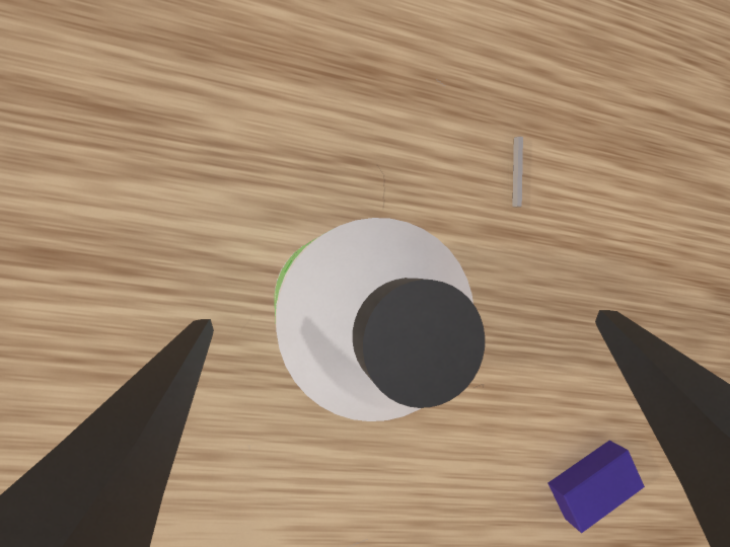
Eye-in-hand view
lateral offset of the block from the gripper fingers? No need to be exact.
129 millimetres to the right.
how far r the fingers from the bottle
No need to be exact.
About 10 millimetres.
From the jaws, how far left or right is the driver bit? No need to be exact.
83 millimetres to the right.
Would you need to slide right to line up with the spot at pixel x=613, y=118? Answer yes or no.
Yes.
